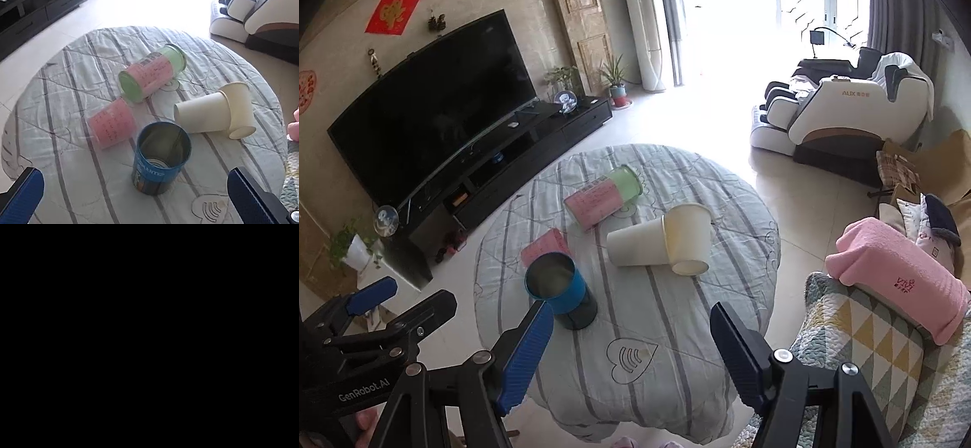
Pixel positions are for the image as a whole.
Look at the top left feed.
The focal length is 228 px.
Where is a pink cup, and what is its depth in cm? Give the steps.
Position in the image: (111, 123)
Edge pixels: (95, 137), (132, 112)
Apparent size = sqrt((132 - 95)^2 + (137 - 112)^2) = 45 px
True size: about 6.7 cm
Depth = focal length * true size / apparent size = 228 * 6.7 / 45 = 33.9 cm
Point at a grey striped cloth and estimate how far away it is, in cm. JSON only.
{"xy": [102, 216], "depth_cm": 29.7}
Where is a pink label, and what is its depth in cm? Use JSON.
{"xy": [152, 73], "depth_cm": 40.3}
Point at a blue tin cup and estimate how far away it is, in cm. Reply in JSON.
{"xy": [161, 159], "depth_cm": 30.9}
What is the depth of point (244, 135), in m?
0.374
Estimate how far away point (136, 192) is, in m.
0.322
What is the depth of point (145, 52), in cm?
52.2
